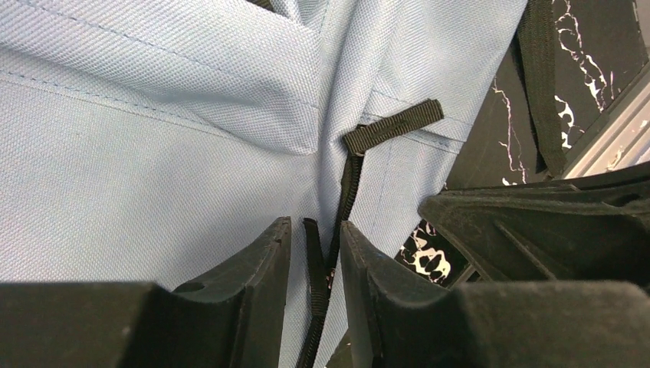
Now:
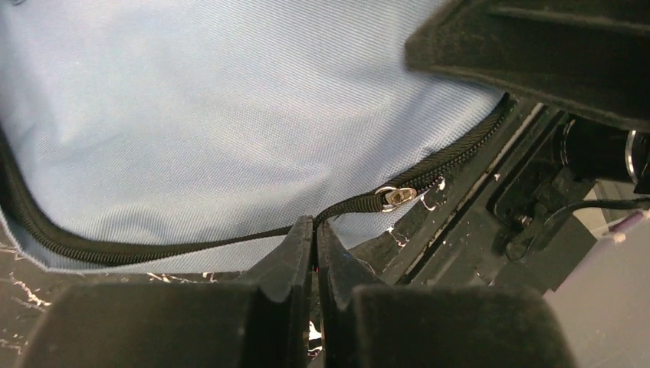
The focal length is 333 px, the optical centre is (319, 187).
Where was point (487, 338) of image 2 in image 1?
on the gripper
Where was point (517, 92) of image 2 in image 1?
moved
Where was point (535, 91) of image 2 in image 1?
moved
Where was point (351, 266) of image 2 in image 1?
on the gripper
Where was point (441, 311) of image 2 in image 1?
on the gripper
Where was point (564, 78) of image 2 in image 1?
moved
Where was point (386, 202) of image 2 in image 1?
moved
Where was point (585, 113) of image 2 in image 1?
moved
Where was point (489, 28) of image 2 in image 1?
moved
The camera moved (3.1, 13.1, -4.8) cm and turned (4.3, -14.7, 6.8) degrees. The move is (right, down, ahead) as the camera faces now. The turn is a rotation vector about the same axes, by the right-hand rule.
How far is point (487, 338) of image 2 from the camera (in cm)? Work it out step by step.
In image 1: it moves with the camera, so can't triangulate
Estimated depth ≈ 3.0 cm
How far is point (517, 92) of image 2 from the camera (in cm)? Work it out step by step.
In image 1: it moved, so can't triangulate
Estimated depth ≈ 10.7 cm
